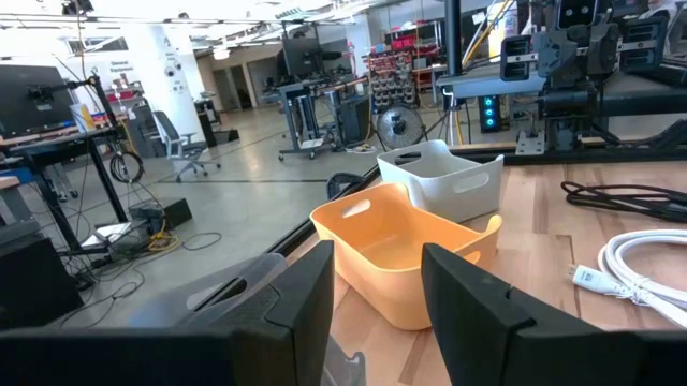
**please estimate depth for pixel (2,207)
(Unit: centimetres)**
243.7 centimetres

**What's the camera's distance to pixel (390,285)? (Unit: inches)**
11.6 inches

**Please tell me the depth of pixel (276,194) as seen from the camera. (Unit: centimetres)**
312.9 centimetres

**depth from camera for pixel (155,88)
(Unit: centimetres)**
429.8 centimetres

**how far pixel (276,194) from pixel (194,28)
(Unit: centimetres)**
320.9 centimetres

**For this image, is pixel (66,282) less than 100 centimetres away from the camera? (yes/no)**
No

